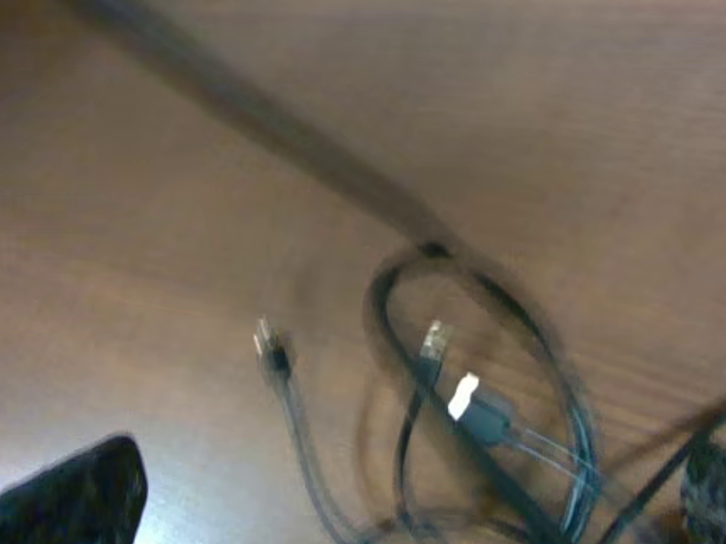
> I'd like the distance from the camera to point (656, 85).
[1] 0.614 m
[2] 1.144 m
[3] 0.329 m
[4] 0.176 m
3
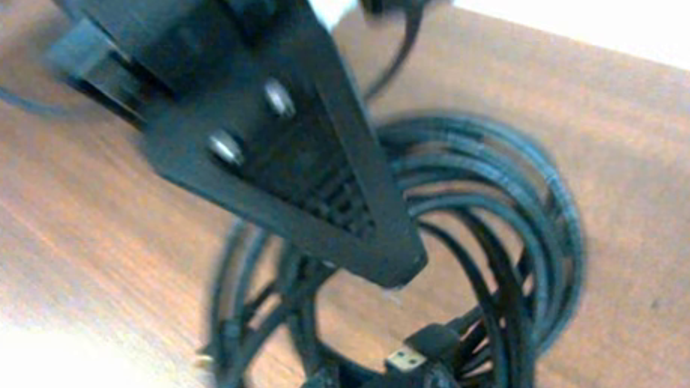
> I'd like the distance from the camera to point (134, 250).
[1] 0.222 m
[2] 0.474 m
2
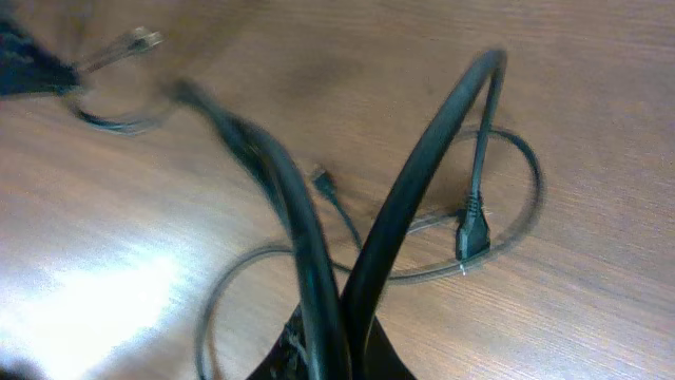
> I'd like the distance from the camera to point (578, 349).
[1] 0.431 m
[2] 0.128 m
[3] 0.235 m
3
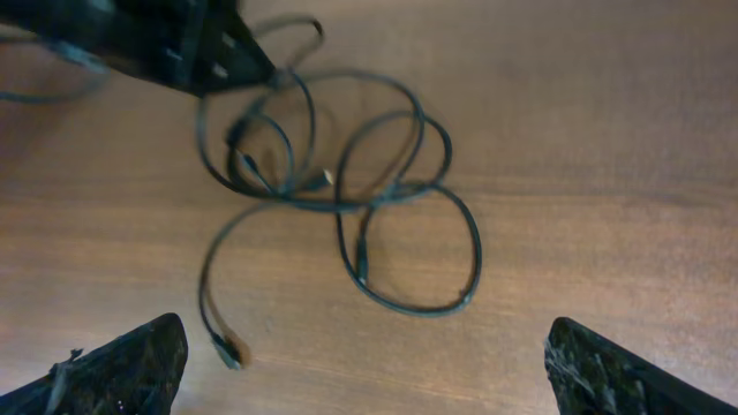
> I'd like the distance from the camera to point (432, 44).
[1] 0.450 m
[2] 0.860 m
1
